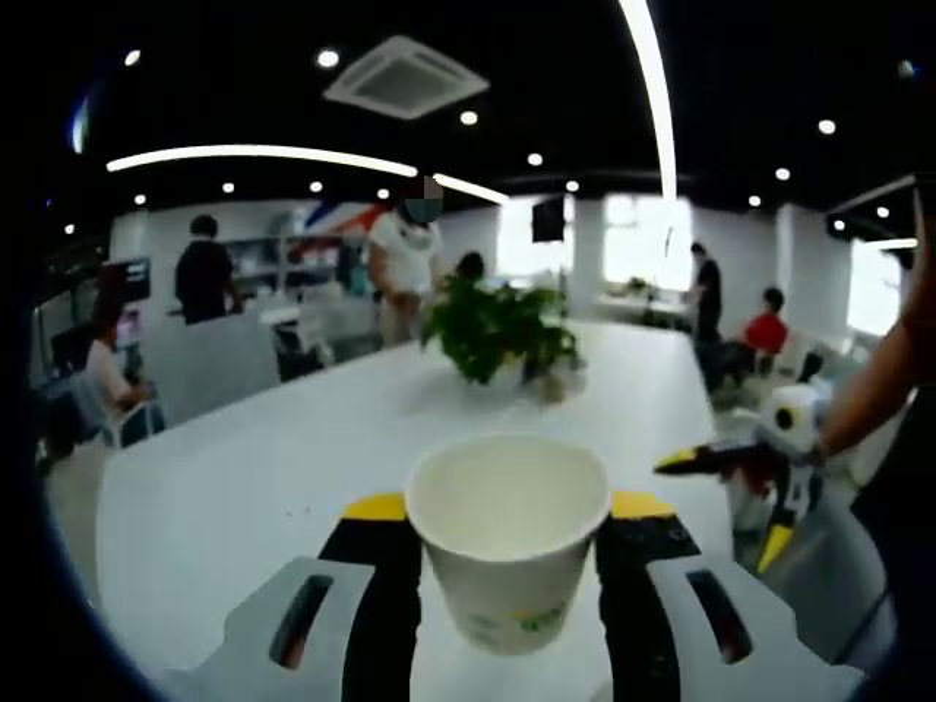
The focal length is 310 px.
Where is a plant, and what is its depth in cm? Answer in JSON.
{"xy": [489, 329], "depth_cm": 67.5}
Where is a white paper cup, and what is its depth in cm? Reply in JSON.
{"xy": [502, 566], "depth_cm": 6.8}
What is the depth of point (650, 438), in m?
0.604
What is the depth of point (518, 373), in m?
0.813
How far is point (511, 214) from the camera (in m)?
5.319
